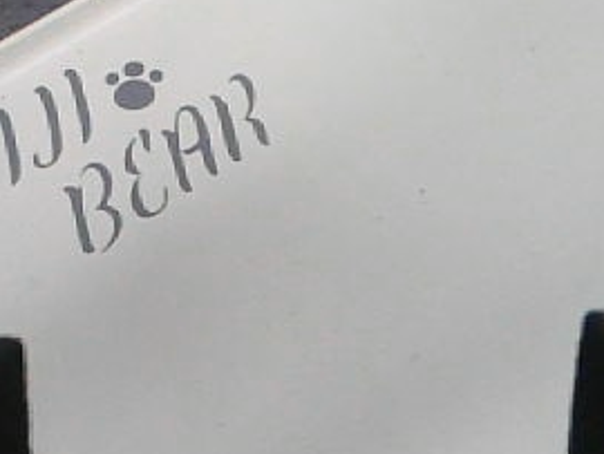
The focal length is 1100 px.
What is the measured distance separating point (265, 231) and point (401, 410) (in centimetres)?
7.7

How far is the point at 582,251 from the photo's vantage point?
15.35 inches

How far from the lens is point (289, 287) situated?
38.7 cm

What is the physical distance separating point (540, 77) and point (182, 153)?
0.135 meters

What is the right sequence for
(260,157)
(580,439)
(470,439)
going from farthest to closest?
1. (260,157)
2. (470,439)
3. (580,439)

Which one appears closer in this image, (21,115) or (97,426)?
(97,426)

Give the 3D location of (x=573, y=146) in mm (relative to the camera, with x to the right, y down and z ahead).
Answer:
(98, -29, 400)

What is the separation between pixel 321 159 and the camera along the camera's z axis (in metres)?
0.399

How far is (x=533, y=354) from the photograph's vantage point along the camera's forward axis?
380mm

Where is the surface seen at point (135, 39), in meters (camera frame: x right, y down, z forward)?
(-0.063, -0.070, 0.410)

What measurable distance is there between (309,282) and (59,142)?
10.4cm

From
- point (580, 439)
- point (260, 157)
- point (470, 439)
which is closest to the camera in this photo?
point (580, 439)

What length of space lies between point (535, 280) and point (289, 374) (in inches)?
3.57

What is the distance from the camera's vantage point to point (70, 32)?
16.16 inches

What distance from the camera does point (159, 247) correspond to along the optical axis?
0.391 meters

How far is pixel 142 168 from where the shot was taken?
0.398 metres

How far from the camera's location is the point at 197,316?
0.384 meters

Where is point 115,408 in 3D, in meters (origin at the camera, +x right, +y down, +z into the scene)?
(-0.062, 0.060, 0.375)

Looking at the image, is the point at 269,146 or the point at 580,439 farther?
the point at 269,146

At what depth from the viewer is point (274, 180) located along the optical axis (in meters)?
0.398

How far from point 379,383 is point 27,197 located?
5.49 inches

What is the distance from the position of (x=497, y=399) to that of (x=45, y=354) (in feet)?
0.499

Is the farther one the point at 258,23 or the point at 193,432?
the point at 258,23
